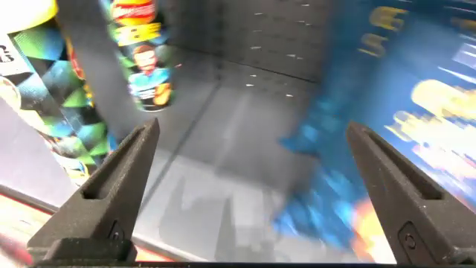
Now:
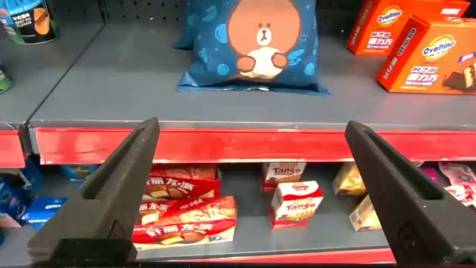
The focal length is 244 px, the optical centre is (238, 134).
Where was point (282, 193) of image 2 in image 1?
out of view
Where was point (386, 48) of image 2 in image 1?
out of view
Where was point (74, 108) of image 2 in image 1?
[169, 227]
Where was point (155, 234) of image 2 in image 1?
out of view
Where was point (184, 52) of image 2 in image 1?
[291, 155]
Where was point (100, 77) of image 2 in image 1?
[200, 180]
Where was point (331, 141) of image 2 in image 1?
out of view
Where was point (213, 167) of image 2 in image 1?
hidden
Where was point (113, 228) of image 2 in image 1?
on the gripper
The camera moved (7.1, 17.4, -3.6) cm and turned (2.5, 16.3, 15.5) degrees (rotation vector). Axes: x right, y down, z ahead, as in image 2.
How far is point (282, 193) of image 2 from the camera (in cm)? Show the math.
Match in image 1: out of view, so can't triangulate
Depth ~ 54.9 cm
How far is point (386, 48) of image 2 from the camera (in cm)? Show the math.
Match in image 1: out of view, so can't triangulate
Depth ~ 44.3 cm
